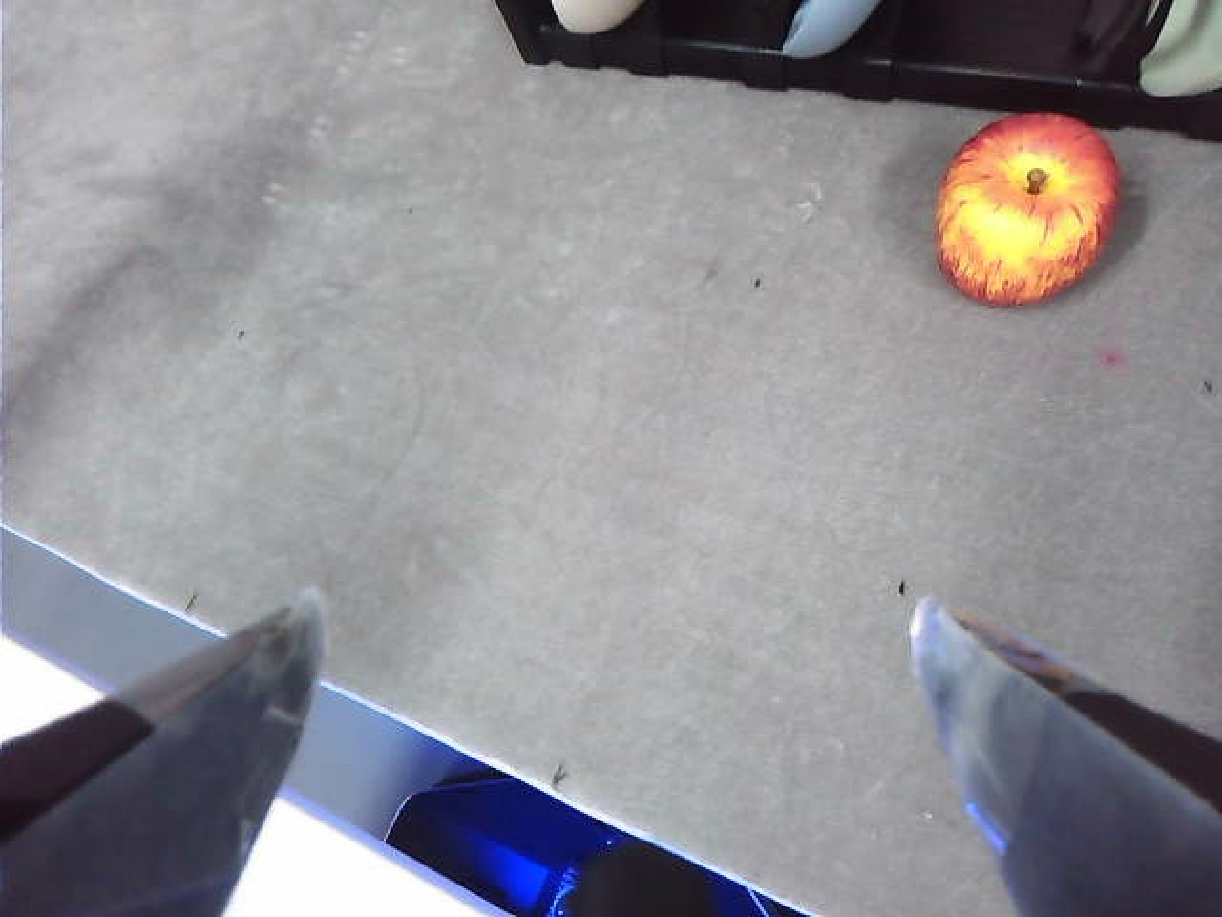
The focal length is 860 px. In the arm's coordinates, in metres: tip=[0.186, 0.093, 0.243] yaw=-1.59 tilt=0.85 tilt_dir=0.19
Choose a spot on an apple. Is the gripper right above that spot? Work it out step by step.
Apple: pixel (1028, 195)
Spot straight below the gripper: (759, 779)
Offset right in the picture ≈ 0.123 m
Offset up in the picture ≈ 0.205 m
Picture right, in the arm's axes = (cos(yaw), sin(yaw)) = (cos(-1.59), sin(-1.59)) = (-0.019, -1.000)
Picture up, in the arm's axes = (-sin(yaw), cos(yaw)) = (1.000, -0.019)
Move = offset right × picture right + offset up × picture up = 0.123 × (-0.019, -1.000) + 0.205 × (1.000, -0.019) = (0.203, -0.127) m
New position = tip + move = (0.186, 0.093) + (0.203, -0.127) = (0.389, -0.034) m
Length of the move = √(0.203² + (-0.127)²) = 0.239 m
Lined up (within 0.02 m)? 0.239 ≥ 0.02, so no
